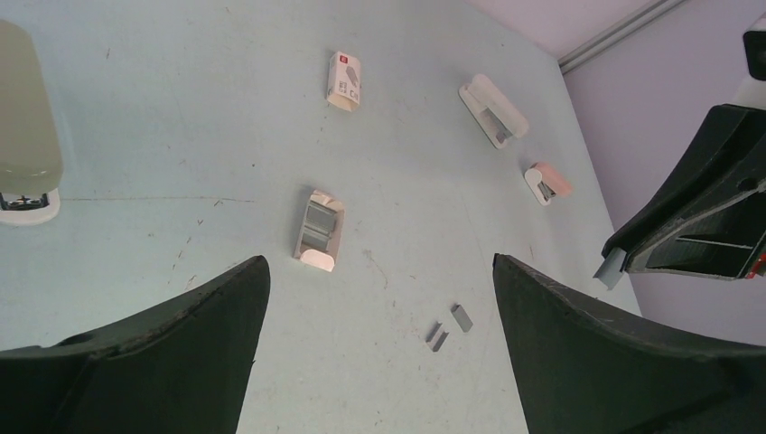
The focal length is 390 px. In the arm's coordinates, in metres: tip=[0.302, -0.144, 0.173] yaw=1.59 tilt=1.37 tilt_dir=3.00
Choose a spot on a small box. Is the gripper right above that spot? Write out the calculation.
Small box: pixel (344, 81)
Going straight down, the gripper lands at: (237, 324)
Gap right in the picture ≈ 0.062 m
Gap up in the picture ≈ 0.238 m
Picture right, in the arm's axes = (cos(yaw), sin(yaw)) = (cos(1.59), sin(1.59)) = (-0.019, 1.000)
Picture up, in the arm's axes = (-sin(yaw), cos(yaw)) = (-1.000, -0.019)
Move = gap right × picture right + gap up × picture up = 0.062 × (-0.019, 1.000) + 0.238 × (-1.000, -0.019) = (-0.239, 0.057) m
Goal = tip + move = (0.302, -0.144) + (-0.239, 0.057) = (0.063, -0.087) m
Length of the move = √((-0.239)² + 0.057²) = 0.246 m
Lined up (within 0.02 m)? 0.246 ≥ 0.02, so no
